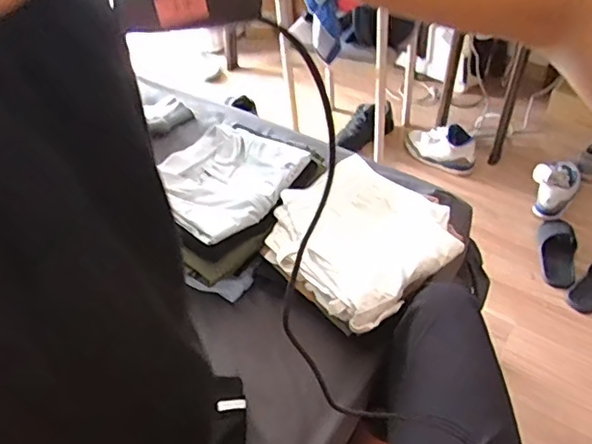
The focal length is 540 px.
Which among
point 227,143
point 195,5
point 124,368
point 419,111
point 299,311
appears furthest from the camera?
point 419,111

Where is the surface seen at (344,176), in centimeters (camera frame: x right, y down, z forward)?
(9.1, -8.3, 99.8)

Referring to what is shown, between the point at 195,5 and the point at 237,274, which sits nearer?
the point at 195,5

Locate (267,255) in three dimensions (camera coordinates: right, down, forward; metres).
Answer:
(-0.049, 0.058, 0.945)

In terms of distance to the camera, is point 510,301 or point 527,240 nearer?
point 510,301

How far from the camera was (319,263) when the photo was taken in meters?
0.87

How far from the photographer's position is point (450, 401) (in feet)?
2.41

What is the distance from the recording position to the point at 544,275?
1.46m

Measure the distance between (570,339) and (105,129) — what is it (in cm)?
132.0

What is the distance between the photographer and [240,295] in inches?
38.45

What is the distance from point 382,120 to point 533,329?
0.83m

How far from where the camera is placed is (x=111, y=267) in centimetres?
37.3

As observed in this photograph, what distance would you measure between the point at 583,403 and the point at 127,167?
1238 mm

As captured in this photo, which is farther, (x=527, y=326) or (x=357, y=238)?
(x=527, y=326)

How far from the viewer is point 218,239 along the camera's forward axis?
0.89 m

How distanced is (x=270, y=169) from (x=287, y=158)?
3.6 centimetres

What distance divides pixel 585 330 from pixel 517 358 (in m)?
0.20

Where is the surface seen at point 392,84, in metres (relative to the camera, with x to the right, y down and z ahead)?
(0.381, -0.542, 2.129)

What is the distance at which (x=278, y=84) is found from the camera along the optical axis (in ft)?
7.91

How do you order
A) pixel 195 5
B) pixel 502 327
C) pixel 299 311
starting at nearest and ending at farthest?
pixel 195 5
pixel 299 311
pixel 502 327

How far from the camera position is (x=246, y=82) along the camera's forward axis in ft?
8.16

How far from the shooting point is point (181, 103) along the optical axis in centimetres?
138.4

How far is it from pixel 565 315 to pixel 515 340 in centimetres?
15.8
